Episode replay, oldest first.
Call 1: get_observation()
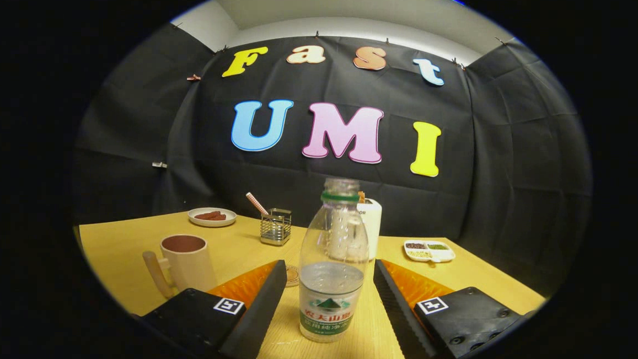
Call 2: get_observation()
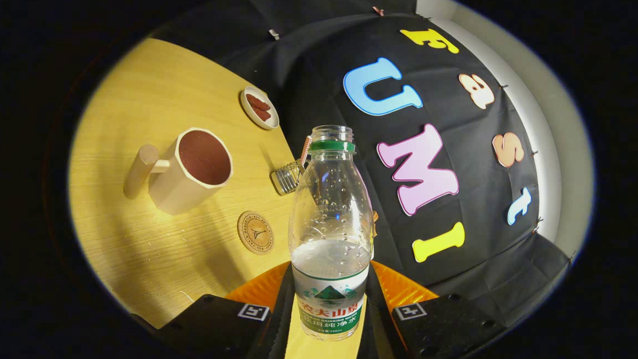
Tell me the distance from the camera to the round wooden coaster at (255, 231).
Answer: 306 millimetres
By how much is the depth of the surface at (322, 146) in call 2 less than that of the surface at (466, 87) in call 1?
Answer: 586 millimetres
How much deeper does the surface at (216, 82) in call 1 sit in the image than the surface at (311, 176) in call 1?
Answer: 120 millimetres
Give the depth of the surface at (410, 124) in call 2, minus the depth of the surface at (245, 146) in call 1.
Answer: -169 millimetres
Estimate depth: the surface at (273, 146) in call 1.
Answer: 772 millimetres
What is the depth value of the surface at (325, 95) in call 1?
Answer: 765 millimetres
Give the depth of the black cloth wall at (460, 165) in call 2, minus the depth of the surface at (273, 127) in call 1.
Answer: -188 millimetres
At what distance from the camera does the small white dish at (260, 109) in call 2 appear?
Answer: 620 millimetres
